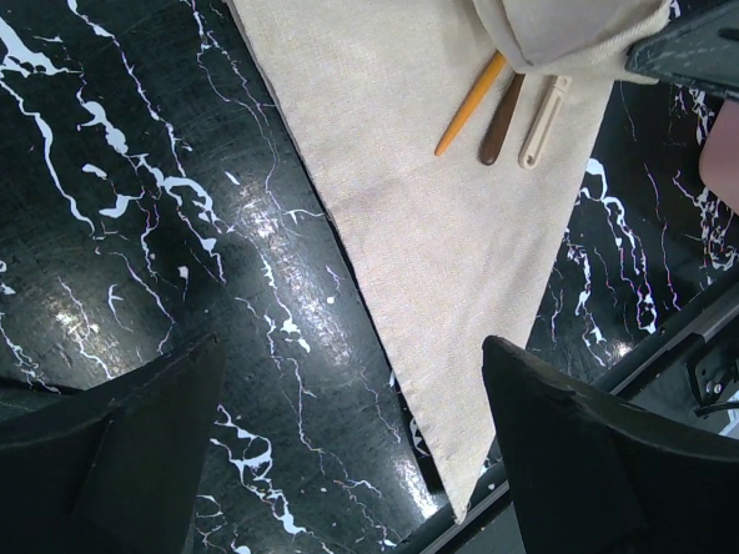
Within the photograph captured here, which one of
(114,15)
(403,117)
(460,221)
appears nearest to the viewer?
(114,15)

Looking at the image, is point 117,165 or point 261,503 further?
point 261,503

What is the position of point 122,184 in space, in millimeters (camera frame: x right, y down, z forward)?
(-130, -49, 253)

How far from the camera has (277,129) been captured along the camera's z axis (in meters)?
0.281

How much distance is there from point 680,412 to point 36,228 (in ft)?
1.825

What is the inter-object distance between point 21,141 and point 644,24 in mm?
295

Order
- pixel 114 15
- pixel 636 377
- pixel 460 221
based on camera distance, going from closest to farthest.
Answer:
pixel 114 15 < pixel 460 221 < pixel 636 377

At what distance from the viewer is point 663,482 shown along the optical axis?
0.204 ft

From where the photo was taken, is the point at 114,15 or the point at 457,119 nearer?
the point at 114,15

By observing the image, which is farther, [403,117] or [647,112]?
[647,112]

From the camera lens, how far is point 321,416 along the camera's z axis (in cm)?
32.2

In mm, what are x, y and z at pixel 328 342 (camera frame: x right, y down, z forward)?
(-26, 43, 316)

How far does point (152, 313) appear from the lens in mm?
269

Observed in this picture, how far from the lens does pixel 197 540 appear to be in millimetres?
300

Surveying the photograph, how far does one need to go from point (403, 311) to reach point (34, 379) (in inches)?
8.54

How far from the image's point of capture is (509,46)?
10.95 inches

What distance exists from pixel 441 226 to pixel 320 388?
13.5 cm

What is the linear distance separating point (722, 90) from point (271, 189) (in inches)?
9.01

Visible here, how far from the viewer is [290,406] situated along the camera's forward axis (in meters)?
0.312

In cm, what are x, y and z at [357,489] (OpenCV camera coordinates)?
(-0.8, 15.1, 34.3)

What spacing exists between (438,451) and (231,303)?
0.589 feet

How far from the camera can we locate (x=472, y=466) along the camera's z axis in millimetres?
362

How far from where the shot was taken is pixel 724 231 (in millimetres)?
465
